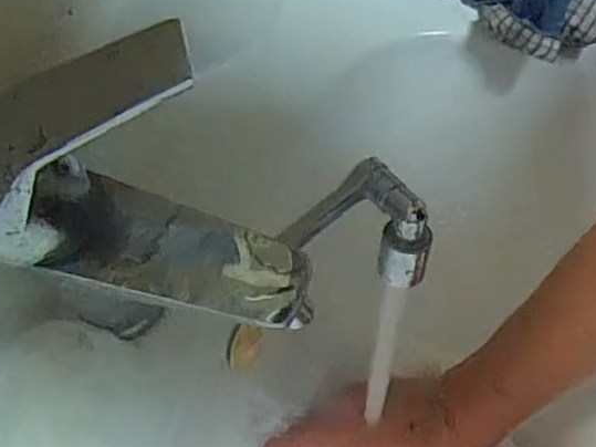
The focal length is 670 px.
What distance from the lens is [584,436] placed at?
1.485ft

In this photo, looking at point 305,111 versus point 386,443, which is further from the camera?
point 305,111

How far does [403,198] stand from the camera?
1.020ft

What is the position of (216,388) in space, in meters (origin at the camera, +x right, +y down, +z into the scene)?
(-0.047, 0.096, 0.413)

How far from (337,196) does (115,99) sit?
126 mm

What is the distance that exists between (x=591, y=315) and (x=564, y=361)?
0.044 meters

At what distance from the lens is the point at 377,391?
1.367 feet

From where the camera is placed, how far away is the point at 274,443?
0.457 metres

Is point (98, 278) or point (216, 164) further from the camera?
point (216, 164)

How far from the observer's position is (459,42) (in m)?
0.489

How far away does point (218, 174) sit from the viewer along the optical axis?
1.592ft

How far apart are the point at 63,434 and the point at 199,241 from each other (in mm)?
159

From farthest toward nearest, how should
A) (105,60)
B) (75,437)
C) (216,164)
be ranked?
(216,164), (75,437), (105,60)

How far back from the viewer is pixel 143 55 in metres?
0.226

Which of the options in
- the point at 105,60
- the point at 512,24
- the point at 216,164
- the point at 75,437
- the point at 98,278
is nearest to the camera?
the point at 105,60

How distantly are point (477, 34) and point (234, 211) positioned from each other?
0.737 ft

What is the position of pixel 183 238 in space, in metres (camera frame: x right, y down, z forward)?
(-0.046, 0.006, 0.282)

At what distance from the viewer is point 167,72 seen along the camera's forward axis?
0.228 m

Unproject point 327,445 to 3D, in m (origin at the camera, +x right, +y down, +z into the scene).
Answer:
(0.020, 0.143, 0.451)

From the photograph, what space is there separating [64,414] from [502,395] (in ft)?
0.799

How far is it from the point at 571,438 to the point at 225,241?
0.319 m

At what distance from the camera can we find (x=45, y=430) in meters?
0.371

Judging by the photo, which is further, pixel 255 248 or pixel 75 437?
pixel 75 437
